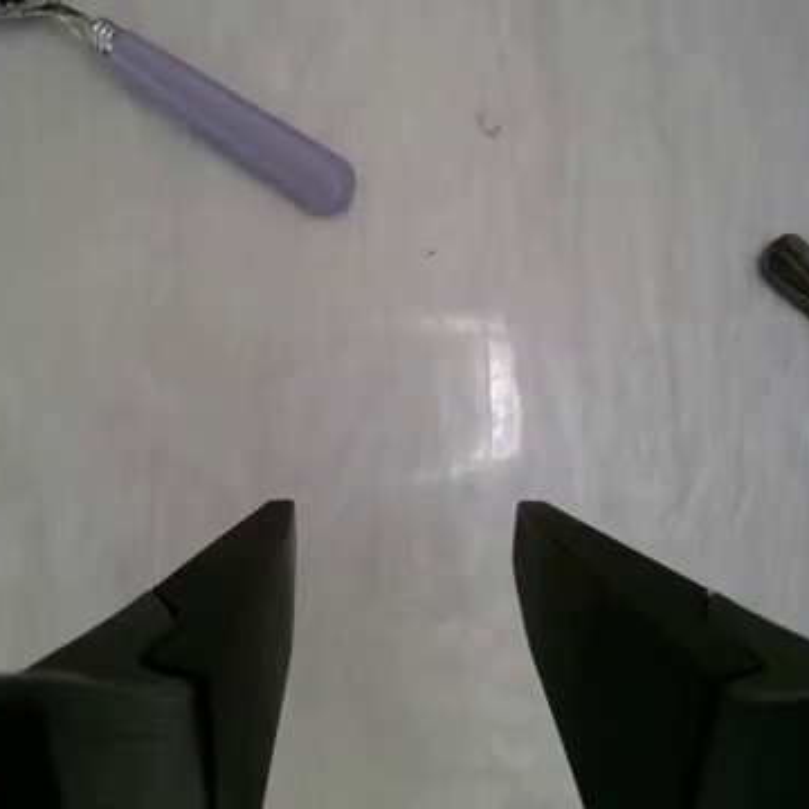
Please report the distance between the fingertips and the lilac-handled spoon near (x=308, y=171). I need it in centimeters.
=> Approximately 15.1 centimeters.
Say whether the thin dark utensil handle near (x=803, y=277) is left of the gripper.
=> no
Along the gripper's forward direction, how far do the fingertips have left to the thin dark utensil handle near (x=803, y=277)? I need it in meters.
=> Something like 0.141 meters.
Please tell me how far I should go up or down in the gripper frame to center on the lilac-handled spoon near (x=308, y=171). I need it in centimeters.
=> Shift 4.5 centimeters up.
